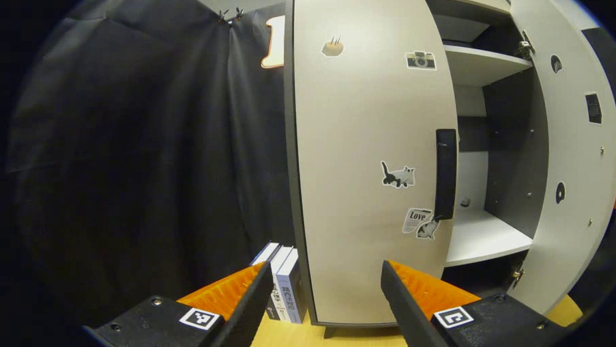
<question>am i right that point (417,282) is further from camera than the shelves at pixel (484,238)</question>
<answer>no</answer>
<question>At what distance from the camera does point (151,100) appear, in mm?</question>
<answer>Close to 450 millimetres.</answer>
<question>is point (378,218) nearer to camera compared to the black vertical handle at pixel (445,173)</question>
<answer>no</answer>
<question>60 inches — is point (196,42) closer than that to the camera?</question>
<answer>yes</answer>
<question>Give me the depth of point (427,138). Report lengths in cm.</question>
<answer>Around 27.3 centimetres.</answer>
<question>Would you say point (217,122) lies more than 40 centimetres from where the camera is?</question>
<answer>yes</answer>
